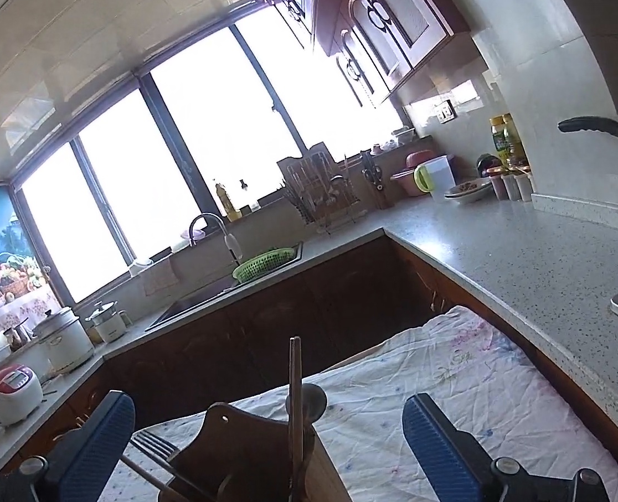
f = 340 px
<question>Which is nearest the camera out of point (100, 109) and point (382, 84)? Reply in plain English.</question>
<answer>It looks like point (382, 84) is nearer.</answer>
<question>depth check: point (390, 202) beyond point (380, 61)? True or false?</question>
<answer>True.</answer>
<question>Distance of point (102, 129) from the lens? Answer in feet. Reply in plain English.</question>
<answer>Maybe 6.3 feet.</answer>
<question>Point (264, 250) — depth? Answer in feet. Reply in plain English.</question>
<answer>Depth: 6.0 feet.</answer>
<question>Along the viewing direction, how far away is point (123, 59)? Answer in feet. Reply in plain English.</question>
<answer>I'd estimate 5.4 feet.</answer>
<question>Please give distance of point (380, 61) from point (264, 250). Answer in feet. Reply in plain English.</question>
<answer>Best guess: 3.7 feet.</answer>
